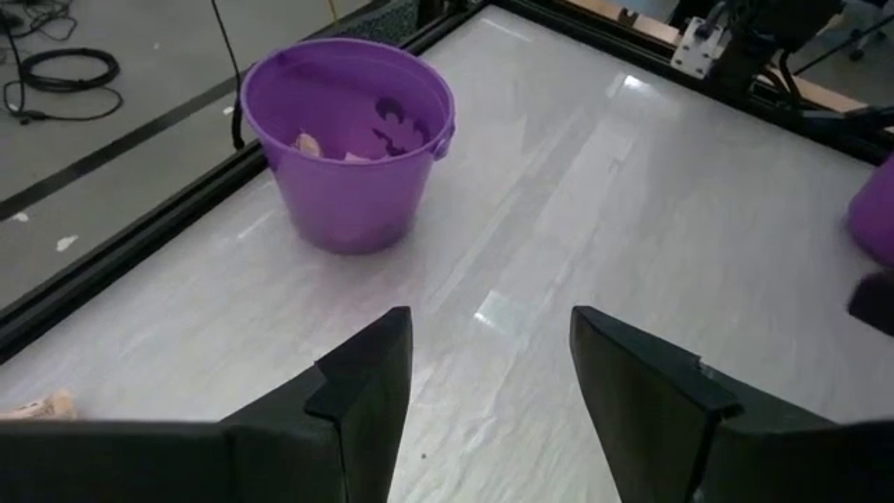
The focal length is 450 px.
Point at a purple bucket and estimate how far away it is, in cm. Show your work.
Pixel: (342, 90)
Opposite edges: (319, 40), (406, 233)
Apparent size = sqrt((406 - 319)**2 + (233 - 40)**2) = 212 px
True size ~ 16.6 cm
Distance = focal length * true size / apparent size = 450 * 16.6 / 212 = 35.2 cm
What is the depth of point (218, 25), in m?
2.076
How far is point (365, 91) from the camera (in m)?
0.390
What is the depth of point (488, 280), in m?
0.383
